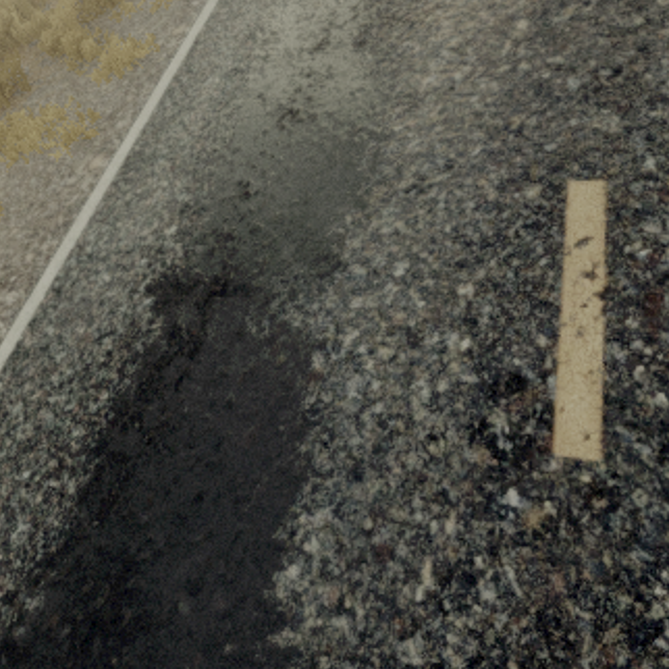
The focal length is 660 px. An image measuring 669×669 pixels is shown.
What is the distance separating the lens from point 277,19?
5.65 metres

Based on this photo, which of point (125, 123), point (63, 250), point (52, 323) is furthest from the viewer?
point (125, 123)

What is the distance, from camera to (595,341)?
119 inches

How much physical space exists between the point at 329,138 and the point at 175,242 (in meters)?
1.27

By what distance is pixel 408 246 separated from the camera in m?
3.65

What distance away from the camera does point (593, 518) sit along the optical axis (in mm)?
2658

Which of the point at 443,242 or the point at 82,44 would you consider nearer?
the point at 443,242

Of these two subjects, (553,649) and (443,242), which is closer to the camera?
(553,649)

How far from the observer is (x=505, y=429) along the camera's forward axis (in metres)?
2.94

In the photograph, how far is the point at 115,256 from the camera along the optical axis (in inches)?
180

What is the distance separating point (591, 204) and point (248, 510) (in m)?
2.23

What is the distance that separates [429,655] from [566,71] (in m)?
3.24

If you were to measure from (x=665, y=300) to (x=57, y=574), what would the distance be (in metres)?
3.08

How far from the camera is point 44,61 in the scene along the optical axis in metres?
7.44

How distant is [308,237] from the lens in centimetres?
395

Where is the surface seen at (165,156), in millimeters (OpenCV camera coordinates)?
(-1359, -1433, 5066)

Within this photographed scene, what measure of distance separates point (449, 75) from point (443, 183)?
1010 mm

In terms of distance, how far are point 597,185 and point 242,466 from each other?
2.27 metres

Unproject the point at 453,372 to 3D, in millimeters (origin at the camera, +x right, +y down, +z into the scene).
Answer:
(531, 152, 3155)

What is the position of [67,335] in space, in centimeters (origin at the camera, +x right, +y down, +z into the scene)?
(-177, -1, 428)

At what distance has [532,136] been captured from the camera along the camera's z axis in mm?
3789

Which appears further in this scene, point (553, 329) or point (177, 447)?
point (177, 447)

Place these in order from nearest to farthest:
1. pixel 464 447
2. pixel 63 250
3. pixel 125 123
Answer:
1. pixel 464 447
2. pixel 63 250
3. pixel 125 123
